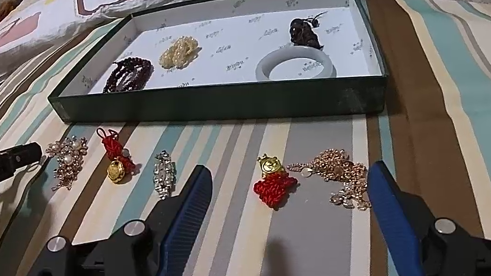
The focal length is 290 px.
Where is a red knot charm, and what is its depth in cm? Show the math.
Location: (274, 185)
Edge pixels: (257, 195), (282, 164)
Span in pixels = √((282 - 257)² + (195 - 164)²) = 40 px
True span ≈ 2.5 cm
Depth = focal length × true span / span in pixels = 290 × 2.5 / 40 = 18.1 cm
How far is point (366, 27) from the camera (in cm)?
26.2
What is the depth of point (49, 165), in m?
0.20
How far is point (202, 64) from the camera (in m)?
0.29
